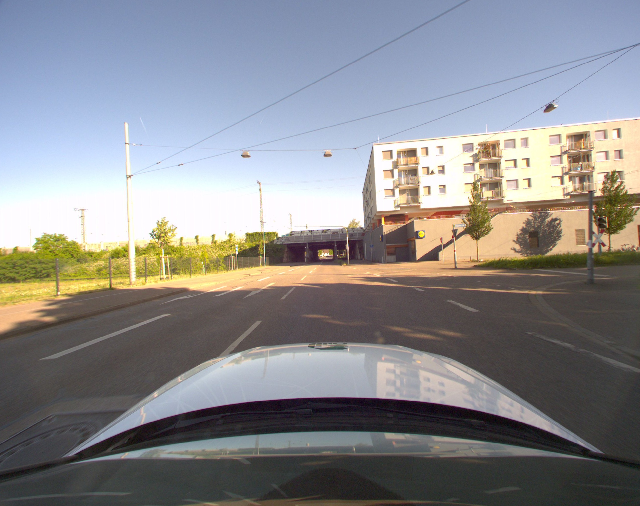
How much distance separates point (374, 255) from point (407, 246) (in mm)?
8600

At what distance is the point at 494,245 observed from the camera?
3008 centimetres

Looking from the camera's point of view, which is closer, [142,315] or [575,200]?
[142,315]

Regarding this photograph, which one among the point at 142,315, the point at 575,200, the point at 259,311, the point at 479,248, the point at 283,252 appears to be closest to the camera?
the point at 259,311

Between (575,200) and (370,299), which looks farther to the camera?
(575,200)

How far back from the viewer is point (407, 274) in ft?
51.6

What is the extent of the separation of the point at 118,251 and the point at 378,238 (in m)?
70.0

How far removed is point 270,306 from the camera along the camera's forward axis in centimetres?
753

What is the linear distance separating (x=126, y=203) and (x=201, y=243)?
58.7 meters

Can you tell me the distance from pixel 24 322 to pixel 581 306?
15.3m

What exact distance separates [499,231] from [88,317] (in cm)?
3736

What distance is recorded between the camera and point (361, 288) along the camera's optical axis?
411 inches

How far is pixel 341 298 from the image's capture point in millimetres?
8470

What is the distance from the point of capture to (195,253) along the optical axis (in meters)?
62.4

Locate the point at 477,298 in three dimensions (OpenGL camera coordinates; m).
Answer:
(4.88, -1.47, -7.63)

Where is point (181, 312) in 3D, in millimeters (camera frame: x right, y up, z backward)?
(-4464, -1890, -7493)

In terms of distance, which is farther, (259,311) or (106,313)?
(106,313)

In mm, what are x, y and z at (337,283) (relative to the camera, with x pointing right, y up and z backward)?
(667, -1646, -12487)

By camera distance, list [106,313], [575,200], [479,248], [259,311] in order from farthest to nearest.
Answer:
[575,200] → [479,248] → [106,313] → [259,311]

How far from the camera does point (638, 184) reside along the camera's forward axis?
31.5 meters

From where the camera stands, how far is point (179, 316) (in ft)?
23.0

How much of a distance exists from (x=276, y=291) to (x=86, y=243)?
92.1 meters

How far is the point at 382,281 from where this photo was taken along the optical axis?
12590 millimetres
